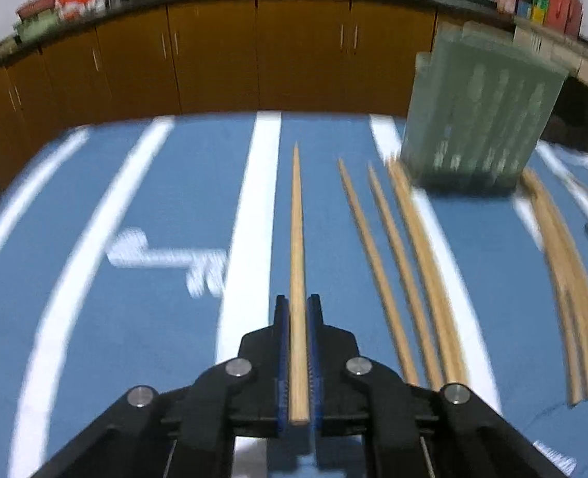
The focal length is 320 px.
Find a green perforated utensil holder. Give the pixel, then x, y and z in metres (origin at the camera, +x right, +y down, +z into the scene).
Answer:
[479,117], at (0.148, -0.096, 0.209)

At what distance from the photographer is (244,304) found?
18.8cm

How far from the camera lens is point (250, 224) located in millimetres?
235

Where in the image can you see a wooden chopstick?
(297,252)

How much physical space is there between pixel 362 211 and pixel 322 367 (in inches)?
7.21

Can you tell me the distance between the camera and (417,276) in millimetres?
204

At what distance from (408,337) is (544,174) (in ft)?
1.013

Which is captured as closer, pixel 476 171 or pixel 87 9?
pixel 476 171

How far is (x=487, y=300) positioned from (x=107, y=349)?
0.249 meters

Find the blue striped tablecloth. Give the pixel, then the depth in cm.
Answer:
(143, 304), 18.5 cm

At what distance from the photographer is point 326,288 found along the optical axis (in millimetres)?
197

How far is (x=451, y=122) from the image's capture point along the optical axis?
21.4cm

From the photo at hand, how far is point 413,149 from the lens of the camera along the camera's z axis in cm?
25.6

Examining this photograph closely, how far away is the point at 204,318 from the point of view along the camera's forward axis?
7.13 inches

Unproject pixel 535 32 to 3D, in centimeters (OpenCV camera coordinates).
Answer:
(99.1, -83.3, 80.3)

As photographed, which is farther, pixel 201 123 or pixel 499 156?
pixel 201 123

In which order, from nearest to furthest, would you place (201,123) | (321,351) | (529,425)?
(321,351) < (529,425) < (201,123)

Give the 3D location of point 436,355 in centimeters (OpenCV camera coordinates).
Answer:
(8.3, 6.9, 16.5)

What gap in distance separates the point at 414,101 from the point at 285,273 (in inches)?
7.14

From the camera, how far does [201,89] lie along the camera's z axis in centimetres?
129.0
